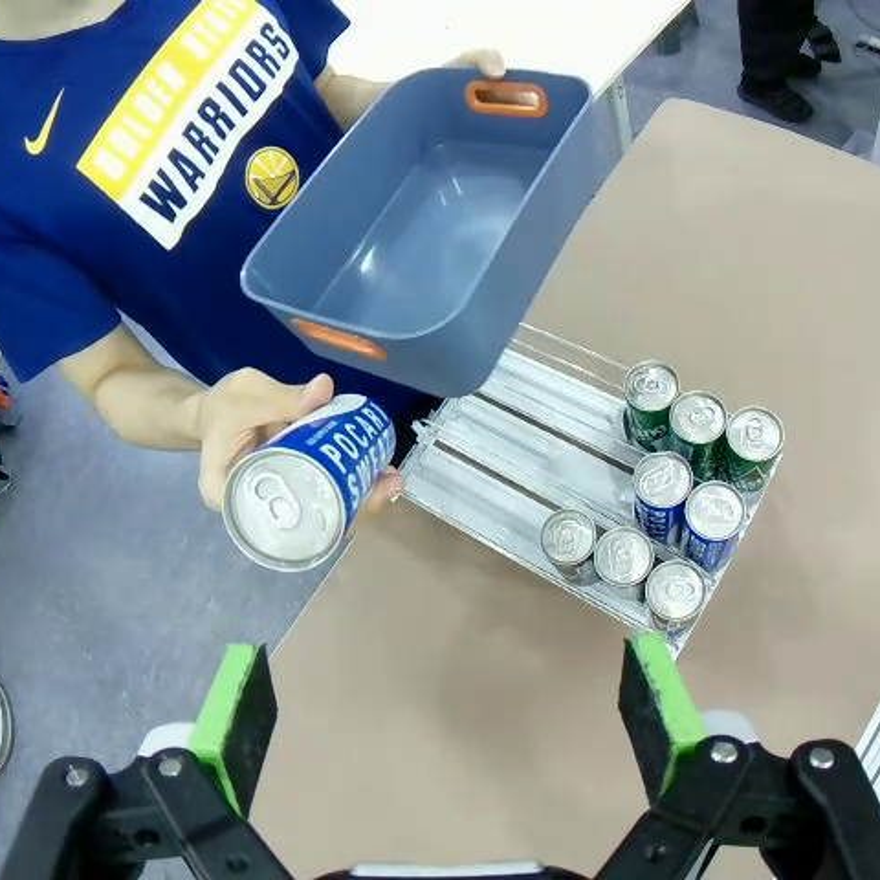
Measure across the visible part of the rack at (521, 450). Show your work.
True size ≈ 25.7 cm
Edges: (516, 560), (625, 367)
Apparent size = √((625 − 516)² + (560 − 367)²) = 222 px
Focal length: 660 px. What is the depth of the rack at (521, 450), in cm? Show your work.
Depth = focal length × true size ÷ apparent size = 660 × 25.7 ÷ 222 = 76.4 cm
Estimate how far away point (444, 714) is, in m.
0.658
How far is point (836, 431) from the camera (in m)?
0.643
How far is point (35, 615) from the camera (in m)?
1.980
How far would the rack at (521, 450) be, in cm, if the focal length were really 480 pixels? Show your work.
Depth = focal length × true size ÷ apparent size = 480 × 25.7 ÷ 222 = 55.6 cm
